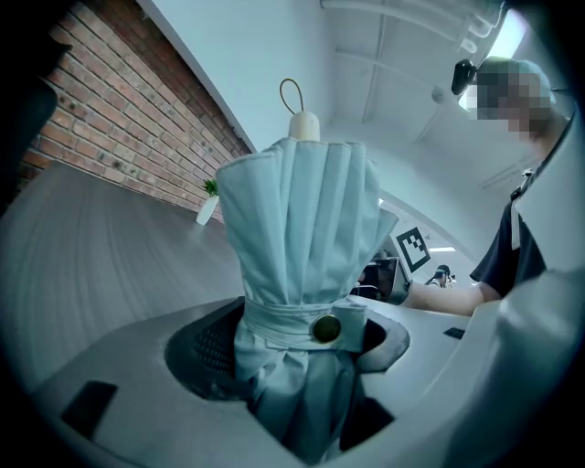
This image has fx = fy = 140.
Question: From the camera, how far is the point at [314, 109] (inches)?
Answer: Somewhere near 52.2 in.

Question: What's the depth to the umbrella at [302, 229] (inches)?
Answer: 2.8 in or so.

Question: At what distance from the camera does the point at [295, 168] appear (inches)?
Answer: The point at [295, 168] sits about 2.8 in away.

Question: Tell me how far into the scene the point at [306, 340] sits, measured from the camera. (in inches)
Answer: The camera is 2.6 in from the point at [306, 340].

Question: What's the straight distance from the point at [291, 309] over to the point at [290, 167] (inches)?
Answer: It comes to 3.0 in.

